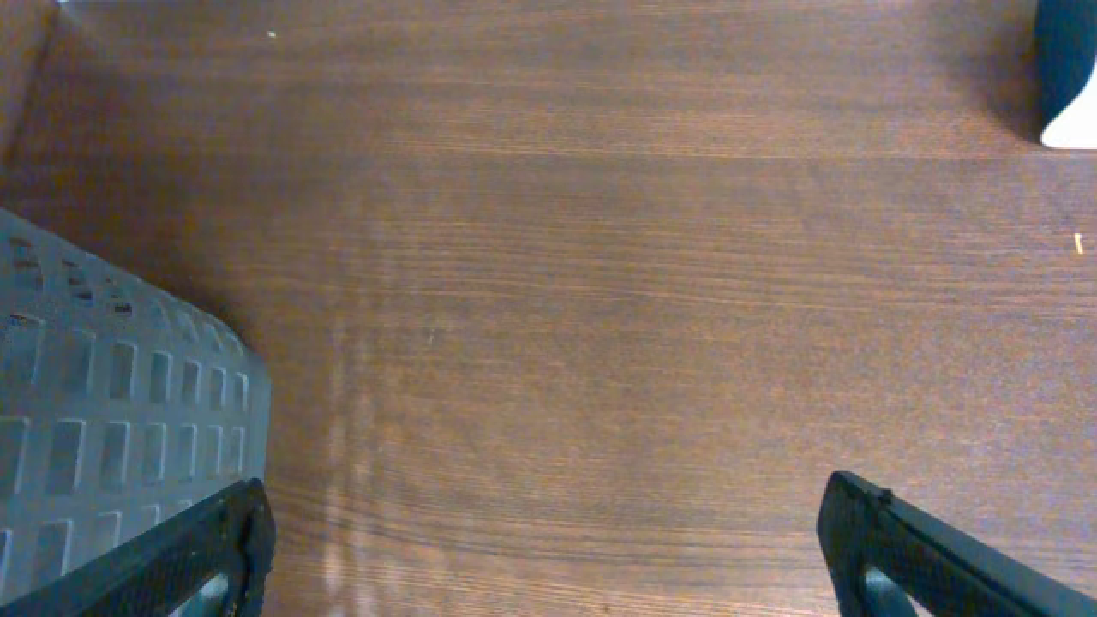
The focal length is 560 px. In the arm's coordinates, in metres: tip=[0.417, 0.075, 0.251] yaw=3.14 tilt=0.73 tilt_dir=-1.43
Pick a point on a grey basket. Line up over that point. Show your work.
Grey basket: at (134, 384)
Going straight down, the gripper lands at: (600, 474)
Error right in the image: about -0.199 m
Error up in the image: about 0.039 m
Image right, in the arm's axes = (cos(yaw), sin(yaw)) = (cos(3.14), sin(3.14)) = (-1.000, 0.002)
Image up, in the arm's axes = (-sin(yaw), cos(yaw)) = (-0.002, -1.000)
Move = error right * image right + error up * image up = -0.199 * (-1.000, 0.002) + 0.039 * (-0.002, -1.000) = (0.199, -0.039) m
New position = tip + move = (0.417, 0.075) + (0.199, -0.039) = (0.616, 0.036) m
Length of the move = sqrt(0.199^2 + (-0.039)^2) = 0.203 m
Lined up to begin with (within 0.02 m)? 0.203 >= 0.02, so no
